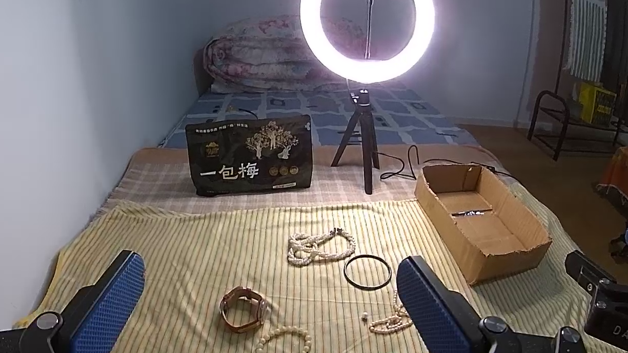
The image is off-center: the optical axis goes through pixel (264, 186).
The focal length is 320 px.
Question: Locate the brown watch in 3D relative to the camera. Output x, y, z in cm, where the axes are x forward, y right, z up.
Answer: (38.8, -3.6, -16.4)

